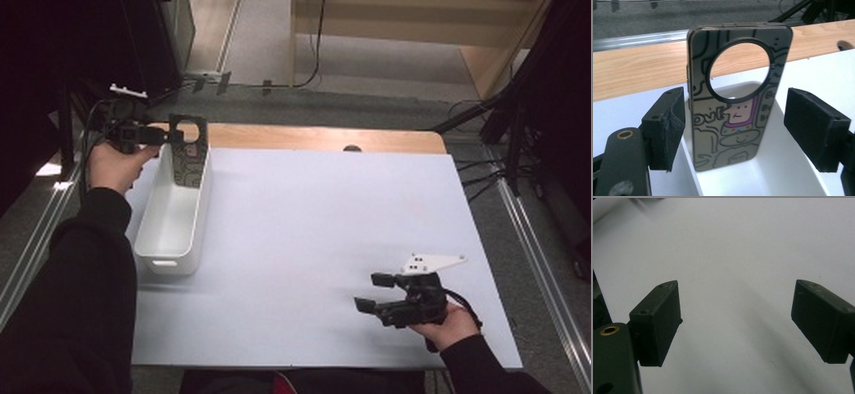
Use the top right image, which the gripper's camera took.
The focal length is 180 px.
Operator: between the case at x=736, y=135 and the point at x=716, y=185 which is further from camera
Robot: the point at x=716, y=185
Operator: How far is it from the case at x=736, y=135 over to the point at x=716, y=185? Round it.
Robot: 8 centimeters
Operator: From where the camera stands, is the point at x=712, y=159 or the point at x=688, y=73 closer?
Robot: the point at x=688, y=73
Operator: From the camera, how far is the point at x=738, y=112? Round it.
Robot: 16 centimeters
